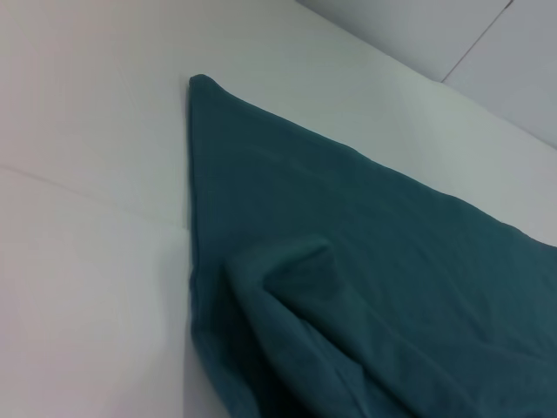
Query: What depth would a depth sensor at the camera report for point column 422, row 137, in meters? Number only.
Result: 0.695
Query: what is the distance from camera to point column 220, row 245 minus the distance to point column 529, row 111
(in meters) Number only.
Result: -0.665
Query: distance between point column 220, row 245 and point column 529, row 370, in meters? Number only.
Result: 0.283
